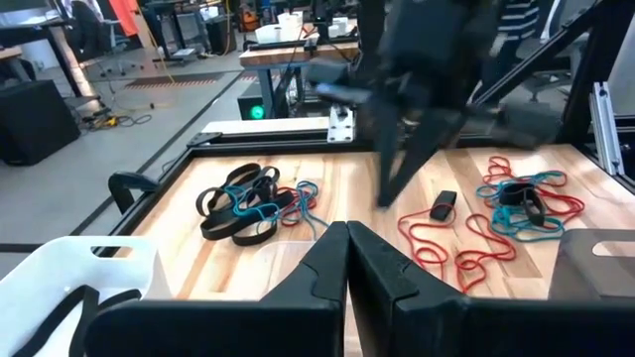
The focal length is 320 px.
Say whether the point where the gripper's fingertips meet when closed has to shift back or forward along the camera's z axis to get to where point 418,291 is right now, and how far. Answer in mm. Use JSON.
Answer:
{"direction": "back", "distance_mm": 49}

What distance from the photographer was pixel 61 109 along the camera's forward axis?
3066mm

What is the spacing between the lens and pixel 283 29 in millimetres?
1804

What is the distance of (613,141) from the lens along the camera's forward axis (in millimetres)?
499

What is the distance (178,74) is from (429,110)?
5505 millimetres

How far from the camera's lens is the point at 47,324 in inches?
13.32

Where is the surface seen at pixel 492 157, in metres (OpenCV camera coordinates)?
(0.304, -0.043, 0.562)

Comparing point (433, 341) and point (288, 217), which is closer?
point (433, 341)

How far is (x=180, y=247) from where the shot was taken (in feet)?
1.46

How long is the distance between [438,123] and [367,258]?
0.17 meters

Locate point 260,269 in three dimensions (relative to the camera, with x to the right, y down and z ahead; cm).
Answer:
(-7.3, 10.9, 39.8)

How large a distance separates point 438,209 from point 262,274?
249mm

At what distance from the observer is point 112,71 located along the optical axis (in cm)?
508.5

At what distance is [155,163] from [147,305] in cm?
289.4

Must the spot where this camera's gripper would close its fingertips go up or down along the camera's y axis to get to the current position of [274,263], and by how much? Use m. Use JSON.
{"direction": "down", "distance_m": 0.084}

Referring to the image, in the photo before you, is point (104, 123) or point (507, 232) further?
point (104, 123)

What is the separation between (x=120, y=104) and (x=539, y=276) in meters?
4.63

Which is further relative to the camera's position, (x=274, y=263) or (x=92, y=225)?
(x=92, y=225)

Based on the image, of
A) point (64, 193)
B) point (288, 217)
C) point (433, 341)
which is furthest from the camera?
point (64, 193)

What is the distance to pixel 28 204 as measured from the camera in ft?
7.28

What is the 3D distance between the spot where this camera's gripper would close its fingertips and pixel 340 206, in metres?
0.38

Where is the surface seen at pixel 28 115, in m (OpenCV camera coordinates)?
(-2.499, -0.567, 2.726)

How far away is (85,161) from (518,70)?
10.531 feet

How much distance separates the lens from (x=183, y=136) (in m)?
3.00

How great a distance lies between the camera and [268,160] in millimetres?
633

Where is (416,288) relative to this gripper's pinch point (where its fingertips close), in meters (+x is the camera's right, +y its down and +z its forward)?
(0.009, 0.002, -0.047)

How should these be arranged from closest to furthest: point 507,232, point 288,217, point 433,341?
point 433,341
point 507,232
point 288,217
